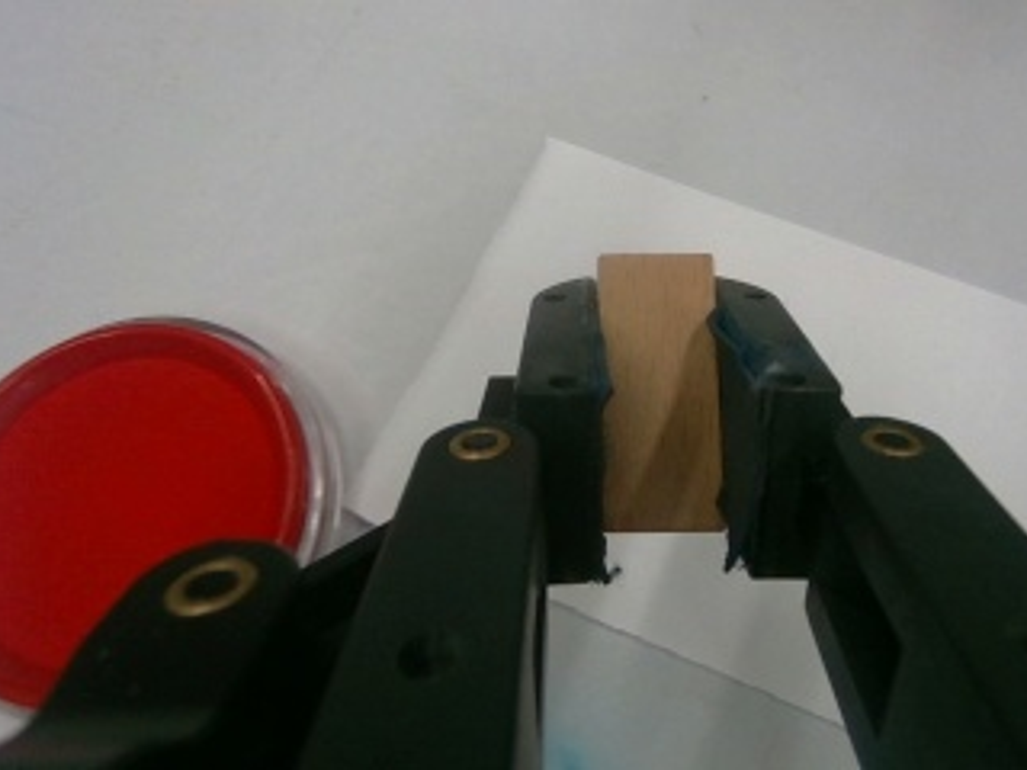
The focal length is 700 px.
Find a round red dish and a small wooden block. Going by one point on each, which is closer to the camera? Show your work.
Round red dish: at (133, 453), depth ~ 13.9 cm
Small wooden block: at (656, 287), depth ~ 10.1 cm
Compare the depths: 10.1 < 13.9
Answer: small wooden block
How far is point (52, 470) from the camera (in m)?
0.139
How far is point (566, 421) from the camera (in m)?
0.081
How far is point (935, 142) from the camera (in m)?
0.169
